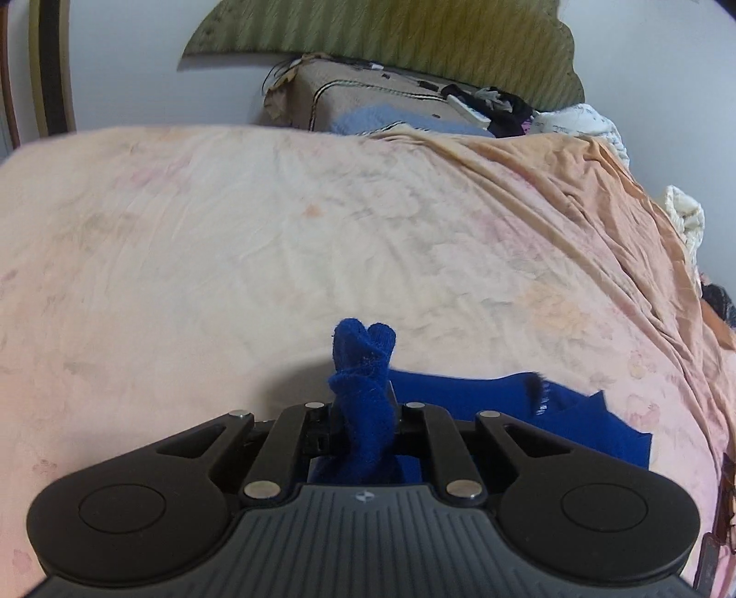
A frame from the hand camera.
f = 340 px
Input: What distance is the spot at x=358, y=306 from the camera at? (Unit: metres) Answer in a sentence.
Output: The range from the camera to the spot at x=358, y=306 is 0.307 metres.
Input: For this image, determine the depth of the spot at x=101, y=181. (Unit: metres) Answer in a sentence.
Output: The depth of the spot at x=101, y=181 is 0.316 metres.
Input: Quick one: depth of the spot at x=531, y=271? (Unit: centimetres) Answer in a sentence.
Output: The estimated depth of the spot at x=531, y=271 from the camera is 41.1 centimetres.
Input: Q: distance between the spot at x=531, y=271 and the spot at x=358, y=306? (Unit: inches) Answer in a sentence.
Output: Measured point to point, the spot at x=531, y=271 and the spot at x=358, y=306 are 9.9 inches apart.
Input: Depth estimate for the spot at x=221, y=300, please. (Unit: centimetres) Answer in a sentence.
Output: The spot at x=221, y=300 has a depth from the camera of 27.1 centimetres.
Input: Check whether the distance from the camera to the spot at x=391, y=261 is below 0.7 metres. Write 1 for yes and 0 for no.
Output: 1
